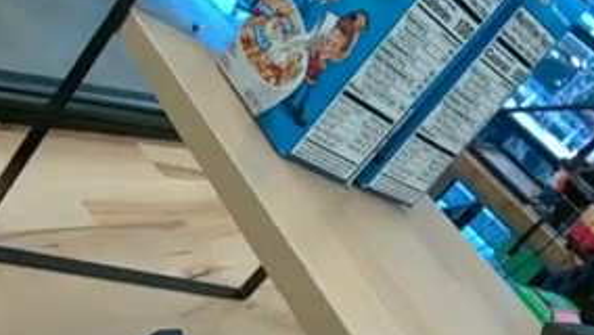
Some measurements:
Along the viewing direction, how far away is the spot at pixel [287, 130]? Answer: 26.5 centimeters
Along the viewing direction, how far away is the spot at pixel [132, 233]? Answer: 44.6 centimeters
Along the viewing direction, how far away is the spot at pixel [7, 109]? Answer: 43.7 centimeters
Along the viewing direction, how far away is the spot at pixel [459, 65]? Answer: 27.7 centimeters
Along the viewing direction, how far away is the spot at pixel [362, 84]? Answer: 25.8 centimeters
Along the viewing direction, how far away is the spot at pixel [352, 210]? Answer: 27.1 centimeters
